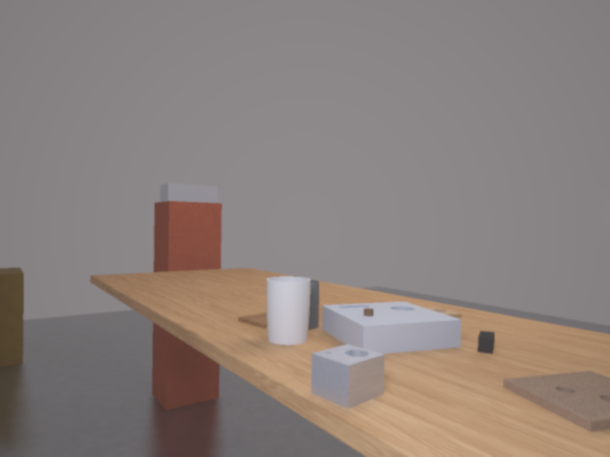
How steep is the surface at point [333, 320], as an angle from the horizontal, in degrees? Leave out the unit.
90
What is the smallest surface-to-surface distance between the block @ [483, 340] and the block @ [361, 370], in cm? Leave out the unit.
28.3
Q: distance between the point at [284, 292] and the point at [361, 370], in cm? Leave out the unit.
28.2
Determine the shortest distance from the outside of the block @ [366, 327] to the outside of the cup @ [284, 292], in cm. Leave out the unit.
5.4
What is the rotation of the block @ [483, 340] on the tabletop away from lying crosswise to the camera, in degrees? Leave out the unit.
64
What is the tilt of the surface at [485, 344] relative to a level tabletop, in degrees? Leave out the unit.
90
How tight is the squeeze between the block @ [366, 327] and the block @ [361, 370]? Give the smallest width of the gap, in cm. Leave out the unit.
12.9
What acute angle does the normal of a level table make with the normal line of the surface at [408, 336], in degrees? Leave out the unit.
90
